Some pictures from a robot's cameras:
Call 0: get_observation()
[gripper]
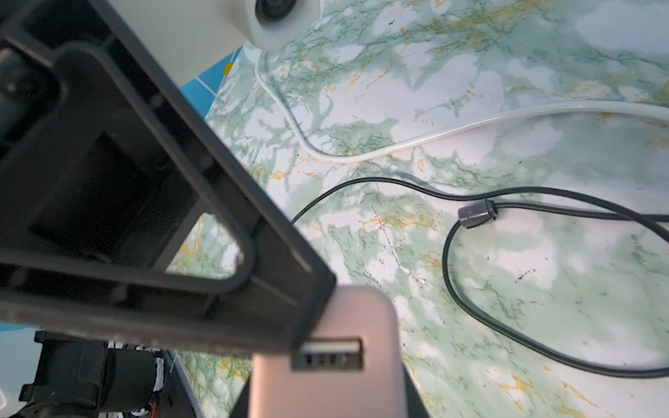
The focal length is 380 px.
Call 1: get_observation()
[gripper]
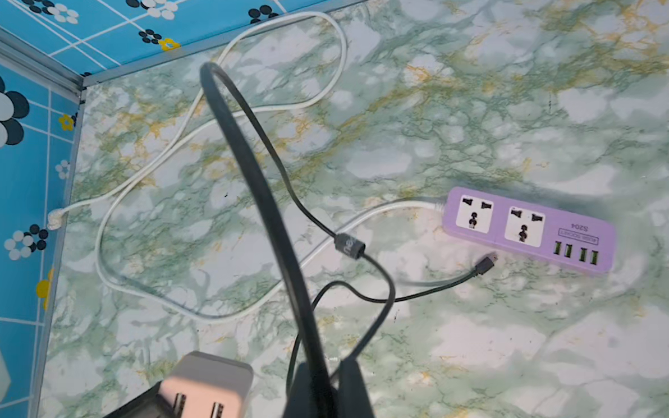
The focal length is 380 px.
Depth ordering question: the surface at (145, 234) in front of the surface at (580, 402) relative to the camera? no
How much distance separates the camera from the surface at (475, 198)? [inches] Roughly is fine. around 17 inches
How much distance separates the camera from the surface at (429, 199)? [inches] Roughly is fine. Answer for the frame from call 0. around 12 inches
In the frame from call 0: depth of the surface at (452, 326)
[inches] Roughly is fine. around 11 inches
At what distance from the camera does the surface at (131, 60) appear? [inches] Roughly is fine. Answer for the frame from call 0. around 3 inches
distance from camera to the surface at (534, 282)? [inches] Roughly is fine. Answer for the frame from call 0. around 10 inches
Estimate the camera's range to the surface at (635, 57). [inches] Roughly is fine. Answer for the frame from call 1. around 17 inches
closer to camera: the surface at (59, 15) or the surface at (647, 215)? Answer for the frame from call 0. the surface at (59, 15)
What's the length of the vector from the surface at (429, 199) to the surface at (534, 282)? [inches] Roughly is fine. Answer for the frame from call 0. around 4 inches
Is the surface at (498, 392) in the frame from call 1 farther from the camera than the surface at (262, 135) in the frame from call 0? no
